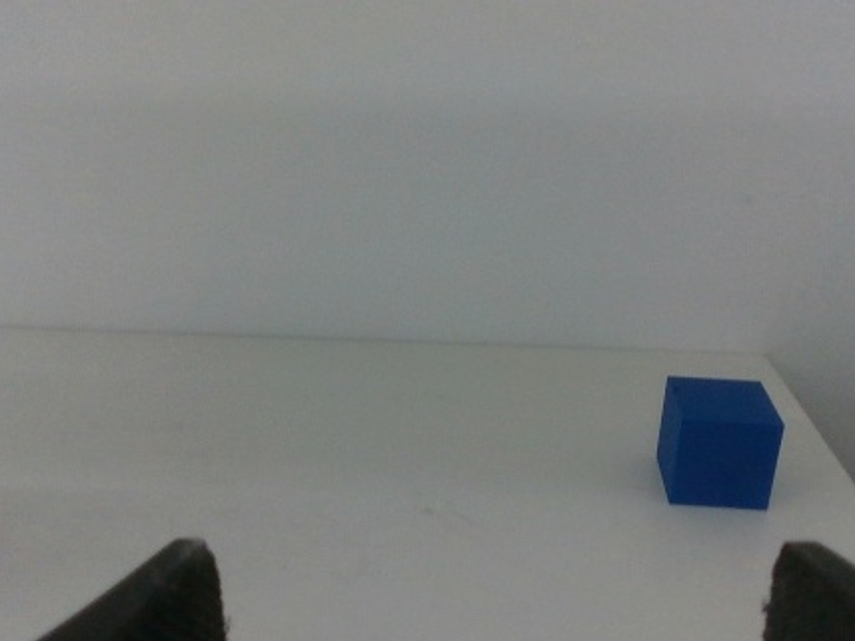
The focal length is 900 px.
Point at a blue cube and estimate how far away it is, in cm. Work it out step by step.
Location: (720, 444)
Opposite edges: (716, 505), (725, 380)
Span in pixels = √((725 − 716)² + (505 − 380)²) = 125 px
Actual span ≈ 7.1 cm
Depth = focal length × actual span ÷ span in pixels = 900 × 7.1 ÷ 125 = 51.1 cm
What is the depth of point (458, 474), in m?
0.51
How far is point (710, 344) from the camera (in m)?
0.69
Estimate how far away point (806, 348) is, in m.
0.70
